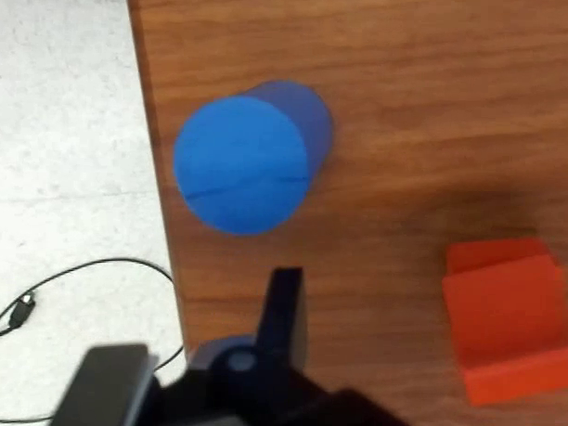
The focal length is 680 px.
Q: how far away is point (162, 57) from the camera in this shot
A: 20.8 cm
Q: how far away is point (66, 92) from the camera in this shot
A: 101.2 cm
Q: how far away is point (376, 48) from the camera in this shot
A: 19.6 cm
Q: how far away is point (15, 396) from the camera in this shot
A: 118.6 cm
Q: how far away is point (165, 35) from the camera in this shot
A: 20.6 cm
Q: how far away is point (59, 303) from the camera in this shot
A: 111.7 cm
